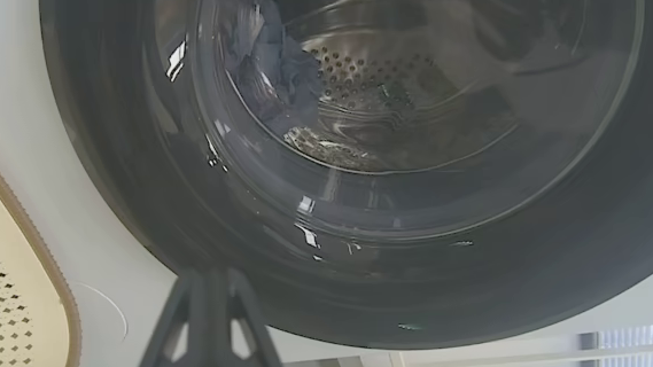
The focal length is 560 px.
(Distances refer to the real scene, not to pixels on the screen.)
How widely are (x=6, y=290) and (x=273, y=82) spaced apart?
1.009 ft

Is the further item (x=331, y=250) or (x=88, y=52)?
(x=331, y=250)

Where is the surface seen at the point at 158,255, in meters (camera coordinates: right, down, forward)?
(-0.135, 0.060, 0.441)

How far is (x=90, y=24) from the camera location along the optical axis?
0.34 metres

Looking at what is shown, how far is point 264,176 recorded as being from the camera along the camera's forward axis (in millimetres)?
459

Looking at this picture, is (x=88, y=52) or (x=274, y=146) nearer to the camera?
(x=88, y=52)

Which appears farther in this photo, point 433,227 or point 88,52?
point 433,227

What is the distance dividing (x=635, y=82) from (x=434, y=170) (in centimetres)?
14.6

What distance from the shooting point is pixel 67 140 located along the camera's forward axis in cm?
43.0

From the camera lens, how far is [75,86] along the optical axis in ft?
1.20

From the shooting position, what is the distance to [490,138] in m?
0.45

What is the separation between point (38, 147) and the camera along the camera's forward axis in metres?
0.44

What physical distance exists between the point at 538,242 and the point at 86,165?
337mm

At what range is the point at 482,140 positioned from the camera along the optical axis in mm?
456

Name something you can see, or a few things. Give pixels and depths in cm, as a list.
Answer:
- door (110, 71): 36.0 cm

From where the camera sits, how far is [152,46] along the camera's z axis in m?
0.36

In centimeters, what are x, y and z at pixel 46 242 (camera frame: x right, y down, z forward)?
(-26.3, 5.8, 49.7)

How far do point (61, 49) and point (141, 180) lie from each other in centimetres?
10.9
